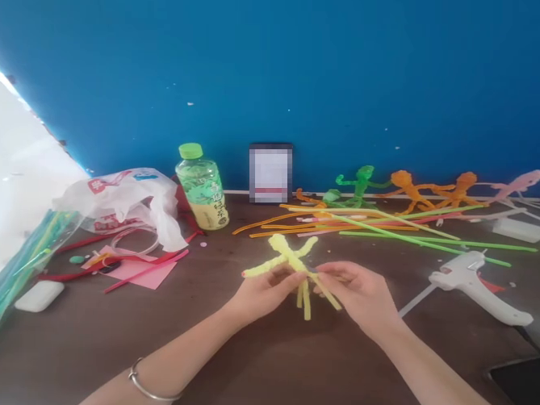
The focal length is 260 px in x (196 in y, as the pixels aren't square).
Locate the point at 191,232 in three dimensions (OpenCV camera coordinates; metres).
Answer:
(-0.148, 0.076, 0.471)

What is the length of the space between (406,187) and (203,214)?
0.38m

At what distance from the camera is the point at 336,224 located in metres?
0.48

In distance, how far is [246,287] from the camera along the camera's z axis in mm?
309

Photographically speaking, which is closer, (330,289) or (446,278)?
(330,289)

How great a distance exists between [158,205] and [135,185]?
0.225 feet

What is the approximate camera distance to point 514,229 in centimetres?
46.3

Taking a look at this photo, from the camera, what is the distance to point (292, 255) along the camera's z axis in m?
0.33

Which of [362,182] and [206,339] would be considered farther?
[362,182]

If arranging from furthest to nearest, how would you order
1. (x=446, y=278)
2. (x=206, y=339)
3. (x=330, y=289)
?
(x=446, y=278) > (x=330, y=289) > (x=206, y=339)

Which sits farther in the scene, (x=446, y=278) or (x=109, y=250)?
(x=109, y=250)

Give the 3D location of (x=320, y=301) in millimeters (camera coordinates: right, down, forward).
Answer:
(71, 190, 369)

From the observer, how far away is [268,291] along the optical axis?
30.2 cm

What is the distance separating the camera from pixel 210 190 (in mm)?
390

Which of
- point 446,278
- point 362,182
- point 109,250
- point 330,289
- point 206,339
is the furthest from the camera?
point 362,182

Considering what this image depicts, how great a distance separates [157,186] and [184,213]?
13.5cm

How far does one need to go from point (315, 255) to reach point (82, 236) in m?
0.43

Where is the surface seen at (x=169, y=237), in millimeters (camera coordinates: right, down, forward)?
(-149, 68, 366)

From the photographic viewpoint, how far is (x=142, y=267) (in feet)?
1.31

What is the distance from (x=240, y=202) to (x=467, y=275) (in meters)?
0.40

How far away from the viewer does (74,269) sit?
400 mm

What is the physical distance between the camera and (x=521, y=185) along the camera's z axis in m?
0.48

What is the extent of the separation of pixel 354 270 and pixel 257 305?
0.13 meters
